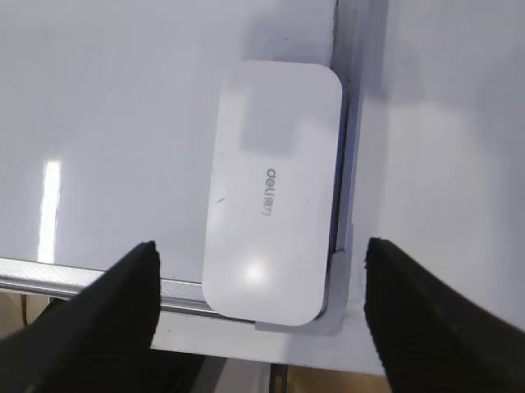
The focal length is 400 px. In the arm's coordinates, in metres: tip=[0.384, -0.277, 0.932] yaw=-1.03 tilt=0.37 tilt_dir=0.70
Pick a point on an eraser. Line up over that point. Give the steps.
Eraser: pixel (271, 192)
Spot straight below the gripper: (267, 220)
Offset right in the picture ≈ 0.002 m
Offset up in the picture ≈ 0.014 m
Picture right, in the arm's axes = (cos(yaw), sin(yaw)) = (cos(-1.03), sin(-1.03)) = (0.515, -0.857)
Picture up, in the arm's axes = (-sin(yaw), cos(yaw)) = (0.857, 0.515)
Move = offset right × picture right + offset up × picture up = 0.002 × (0.515, -0.857) + 0.014 × (0.857, 0.515) = (0.013, 0.005) m
Goal = tip + move = (0.384, -0.277) + (0.013, 0.005) = (0.397, -0.272) m
Length of the move = √(0.013² + 0.005²) = 0.014 m
Already lined up (within 0.02 m)? 0.014 < 0.02, so yes
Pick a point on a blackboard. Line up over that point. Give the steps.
Blackboard: pixel (115, 124)
Spot straight below the gripper: (267, 220)
Offset right in the picture ≈ -0.093 m
Offset up in the picture ≈ 0.053 m
Picture right, in the arm's axes = (cos(yaw), sin(yaw)) = (cos(-1.03), sin(-1.03)) = (0.515, -0.857)
Picture up, in the arm's axes = (-sin(yaw), cos(yaw)) = (0.857, 0.515)
Move = offset right × picture right + offset up × picture up = -0.093 × (0.515, -0.857) + 0.053 × (0.857, 0.515) = (-0.002, 0.107) m
Goal = tip + move = (0.384, -0.277) + (-0.002, 0.107) = (0.382, -0.170) m
Length of the move = √((-0.002)² + 0.107²) = 0.107 m
Already lined up (within 0.02 m)? 0.107 ≥ 0.02, so no
